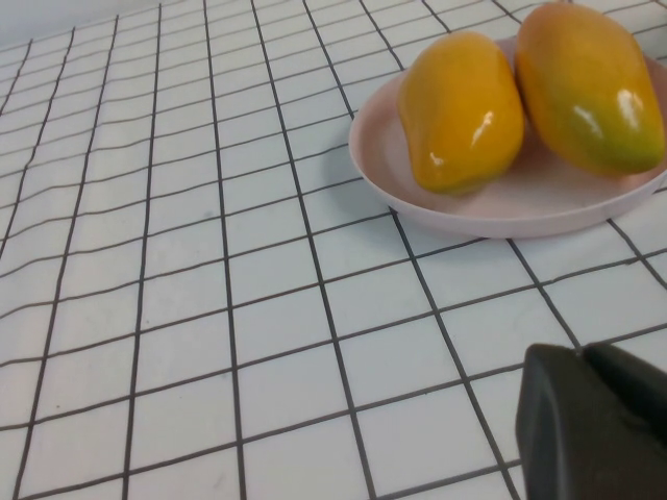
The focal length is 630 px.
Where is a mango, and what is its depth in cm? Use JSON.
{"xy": [460, 99], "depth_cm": 31.6}
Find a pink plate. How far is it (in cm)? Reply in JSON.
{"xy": [554, 198], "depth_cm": 32.8}
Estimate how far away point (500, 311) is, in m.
0.284
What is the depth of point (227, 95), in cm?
50.2
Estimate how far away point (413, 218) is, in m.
0.329
